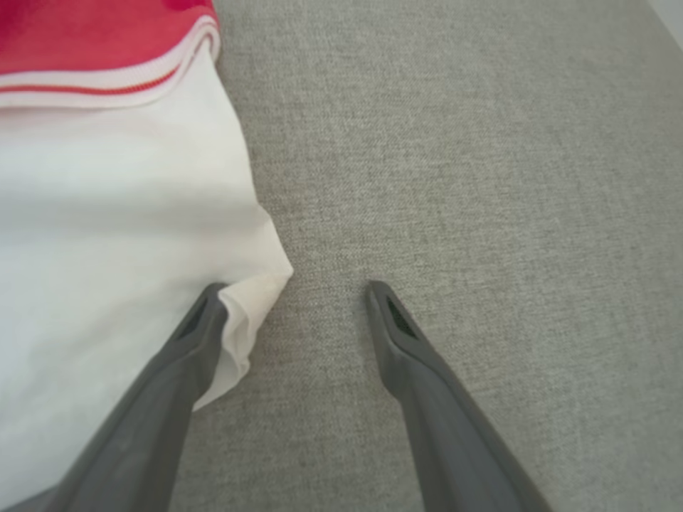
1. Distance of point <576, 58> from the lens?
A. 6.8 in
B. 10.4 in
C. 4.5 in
A.
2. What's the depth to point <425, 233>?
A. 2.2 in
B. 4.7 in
B.
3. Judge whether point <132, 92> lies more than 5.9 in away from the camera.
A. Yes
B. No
B.
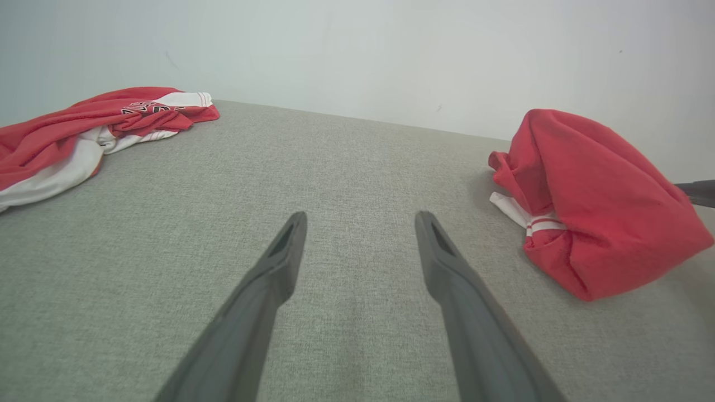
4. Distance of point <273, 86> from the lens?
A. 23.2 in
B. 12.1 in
A.
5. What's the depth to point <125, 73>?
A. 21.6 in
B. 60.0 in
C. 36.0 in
A.
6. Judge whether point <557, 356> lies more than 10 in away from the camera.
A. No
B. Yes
A.
